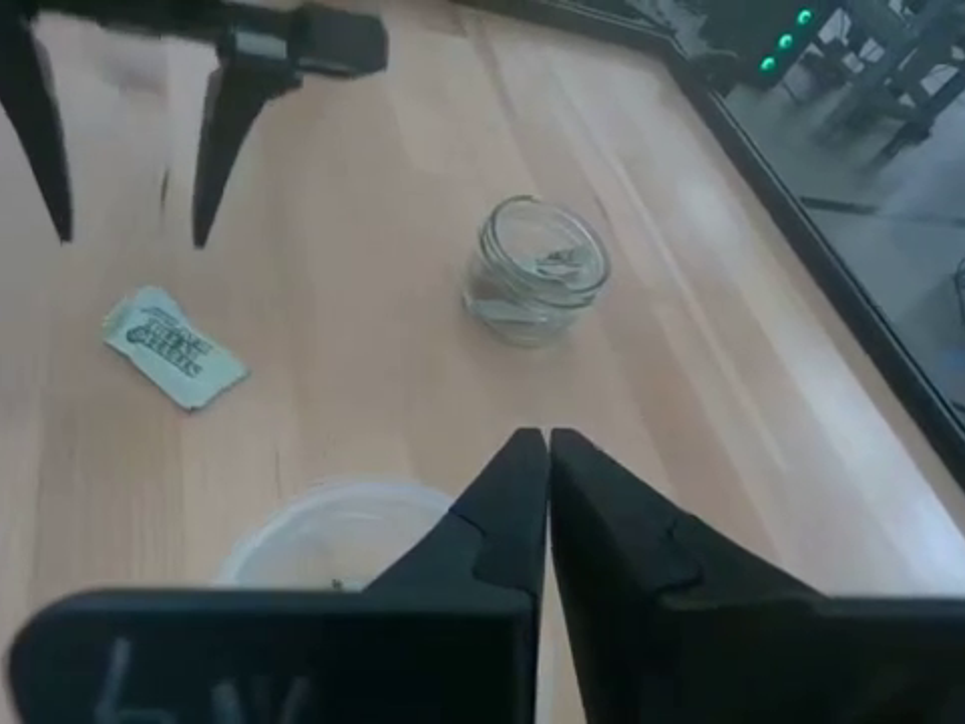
To slide the jar until it touches the light green Stevia packet at (183, 360), which way, left or right, must the jar be pushed as seen in the image? Answer: Left
Would sliding the light green Stevia packet at (183, 360) rightward in the image start closing the horizontal gap to the jar? Answer: Yes
